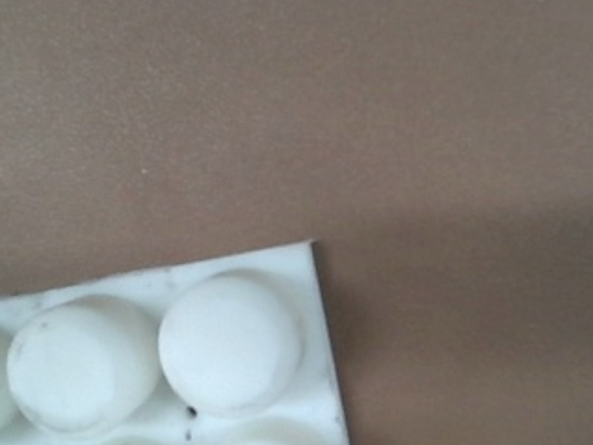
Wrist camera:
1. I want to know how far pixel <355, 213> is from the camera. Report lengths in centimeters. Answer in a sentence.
From the lens, pixel <355, 213> is about 14.8 cm away.
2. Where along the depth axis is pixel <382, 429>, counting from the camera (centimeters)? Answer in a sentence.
The camera is separated from pixel <382, 429> by 15.0 cm.
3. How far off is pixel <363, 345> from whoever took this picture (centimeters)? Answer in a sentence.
The depth at pixel <363, 345> is 15.0 cm.
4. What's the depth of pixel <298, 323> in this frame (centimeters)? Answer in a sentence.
Pixel <298, 323> has a depth from the camera of 13.4 cm.
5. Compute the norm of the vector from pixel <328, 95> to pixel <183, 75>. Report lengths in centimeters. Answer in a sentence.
The Euclidean distance from pixel <328, 95> to pixel <183, 75> measures 3.0 cm.
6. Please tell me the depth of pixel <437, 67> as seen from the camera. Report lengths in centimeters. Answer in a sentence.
In camera coordinates, pixel <437, 67> has a depth of 14.5 cm.
